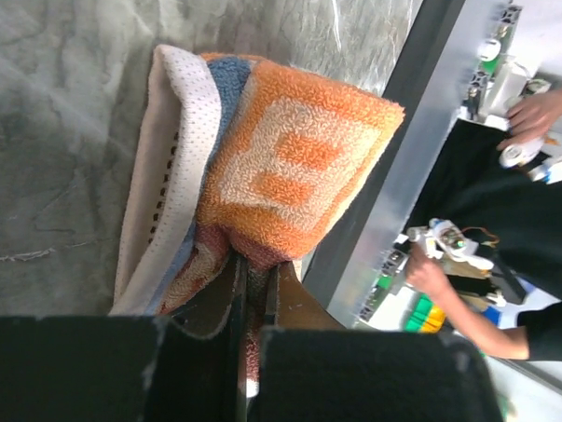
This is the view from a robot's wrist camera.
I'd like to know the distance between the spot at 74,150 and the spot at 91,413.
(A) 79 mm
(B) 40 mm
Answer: (A) 79 mm
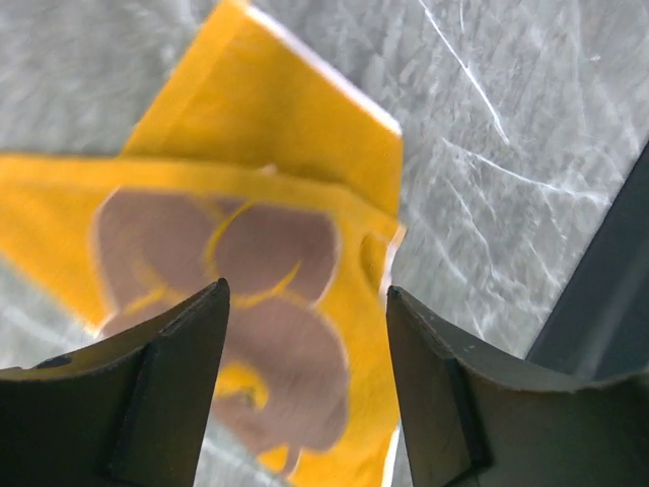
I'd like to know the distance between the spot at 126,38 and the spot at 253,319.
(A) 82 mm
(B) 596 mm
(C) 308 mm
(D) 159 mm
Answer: (D) 159 mm
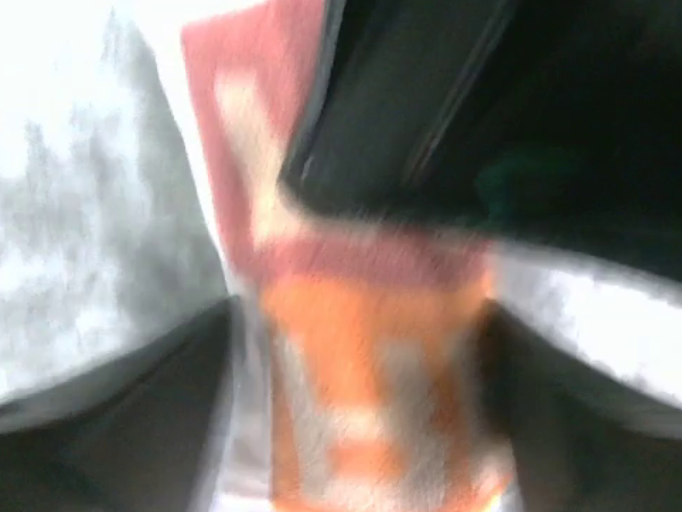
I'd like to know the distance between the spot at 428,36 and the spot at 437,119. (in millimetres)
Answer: 12 mm
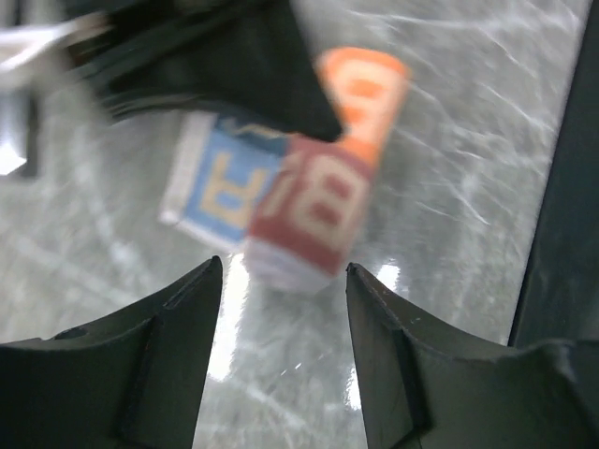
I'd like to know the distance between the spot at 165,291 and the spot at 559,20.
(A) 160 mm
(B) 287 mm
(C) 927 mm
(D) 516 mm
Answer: (B) 287 mm
